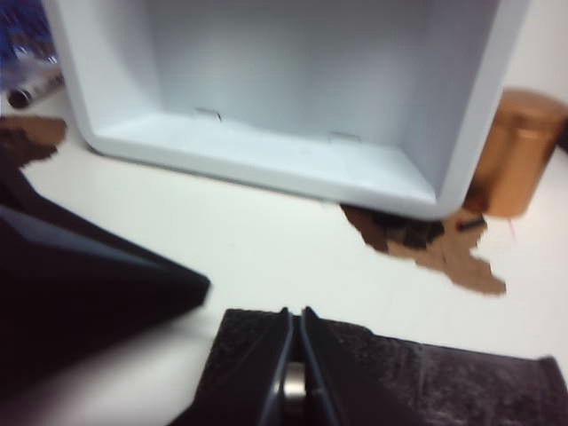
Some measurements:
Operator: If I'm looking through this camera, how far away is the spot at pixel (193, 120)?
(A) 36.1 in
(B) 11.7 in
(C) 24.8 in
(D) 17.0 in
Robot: B
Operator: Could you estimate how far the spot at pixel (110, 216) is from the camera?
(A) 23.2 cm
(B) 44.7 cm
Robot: A
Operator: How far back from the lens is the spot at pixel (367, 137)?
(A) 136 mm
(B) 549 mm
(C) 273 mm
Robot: C
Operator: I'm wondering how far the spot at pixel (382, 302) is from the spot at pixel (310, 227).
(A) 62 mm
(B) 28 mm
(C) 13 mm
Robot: A
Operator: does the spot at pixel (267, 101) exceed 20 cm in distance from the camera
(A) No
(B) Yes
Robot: B
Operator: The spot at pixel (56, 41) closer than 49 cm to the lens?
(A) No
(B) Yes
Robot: B
